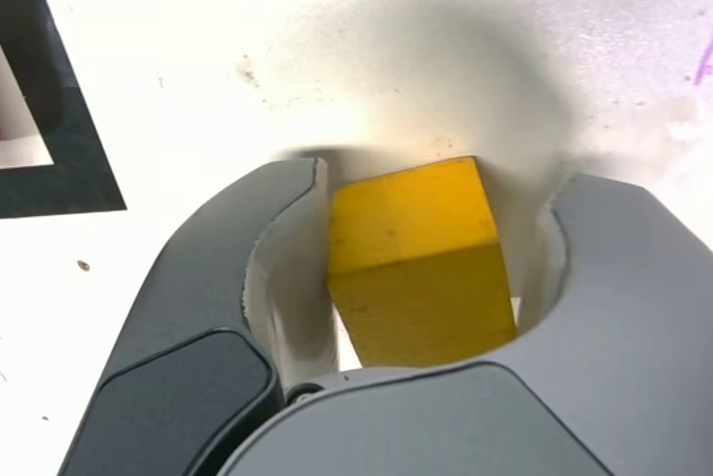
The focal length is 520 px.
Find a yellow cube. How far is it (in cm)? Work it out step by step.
Position in the image: (417, 276)
Edges: (329, 290), (500, 249)
Size in the image = sqrt((500 - 329)^2 + (290 - 249)^2) = 176 px
True size: about 3.8 cm
Distance from the camera = focal length * true size / size in the image = 520 * 3.8 / 176 = 11.2 cm
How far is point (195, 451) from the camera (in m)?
0.060
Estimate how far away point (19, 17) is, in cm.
12.9
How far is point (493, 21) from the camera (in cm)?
11.8
